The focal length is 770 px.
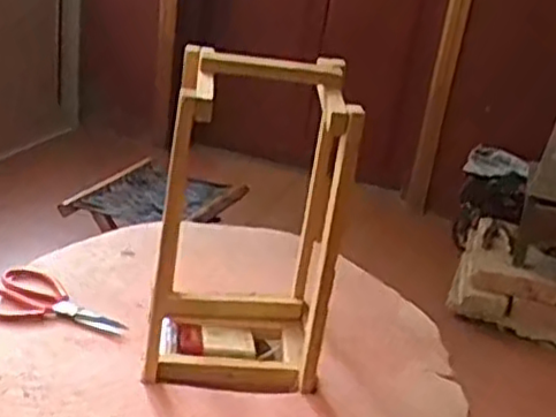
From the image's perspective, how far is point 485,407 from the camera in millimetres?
1628

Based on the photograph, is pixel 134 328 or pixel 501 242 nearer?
pixel 134 328

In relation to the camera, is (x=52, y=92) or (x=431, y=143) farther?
(x=52, y=92)

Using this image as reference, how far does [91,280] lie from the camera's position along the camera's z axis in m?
0.986

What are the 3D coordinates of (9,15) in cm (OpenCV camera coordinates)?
(-72.0, -51.7, 206.2)

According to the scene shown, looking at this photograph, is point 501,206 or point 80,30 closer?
point 501,206

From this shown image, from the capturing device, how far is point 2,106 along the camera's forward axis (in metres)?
2.107

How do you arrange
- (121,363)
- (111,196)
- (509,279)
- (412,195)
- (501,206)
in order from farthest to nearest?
(412,195) > (501,206) > (509,279) > (111,196) > (121,363)

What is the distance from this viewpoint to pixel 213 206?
1.502 metres

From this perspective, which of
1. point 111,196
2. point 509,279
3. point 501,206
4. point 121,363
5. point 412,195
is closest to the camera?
point 121,363

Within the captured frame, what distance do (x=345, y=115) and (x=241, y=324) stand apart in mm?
356

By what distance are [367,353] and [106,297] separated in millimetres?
328

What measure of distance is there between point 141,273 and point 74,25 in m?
1.431

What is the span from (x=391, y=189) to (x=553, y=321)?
0.663 meters

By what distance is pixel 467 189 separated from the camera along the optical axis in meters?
2.008

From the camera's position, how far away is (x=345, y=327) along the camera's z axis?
938 mm

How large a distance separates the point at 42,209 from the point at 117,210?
60.9cm

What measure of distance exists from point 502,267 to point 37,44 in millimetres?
1390

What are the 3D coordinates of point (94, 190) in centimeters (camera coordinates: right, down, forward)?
(-34.9, -3.4, 146.9)

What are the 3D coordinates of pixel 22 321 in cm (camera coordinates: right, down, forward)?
(-29.5, 13.1, 88.8)

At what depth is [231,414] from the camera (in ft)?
2.616

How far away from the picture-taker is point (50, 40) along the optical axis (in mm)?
2211

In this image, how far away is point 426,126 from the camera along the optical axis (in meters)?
1.987
